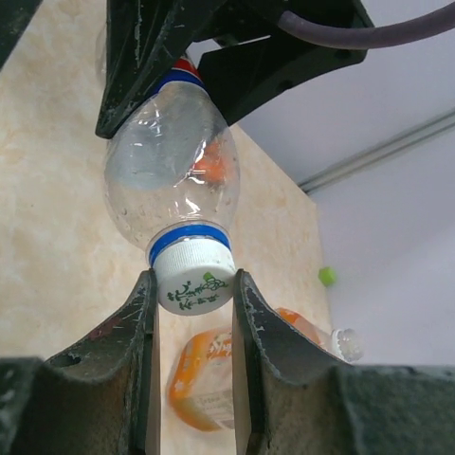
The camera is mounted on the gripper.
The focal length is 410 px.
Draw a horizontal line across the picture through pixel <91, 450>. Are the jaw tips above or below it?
above

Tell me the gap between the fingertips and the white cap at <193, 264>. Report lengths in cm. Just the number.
1.7

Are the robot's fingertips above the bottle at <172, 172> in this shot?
no

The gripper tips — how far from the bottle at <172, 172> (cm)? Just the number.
4.5

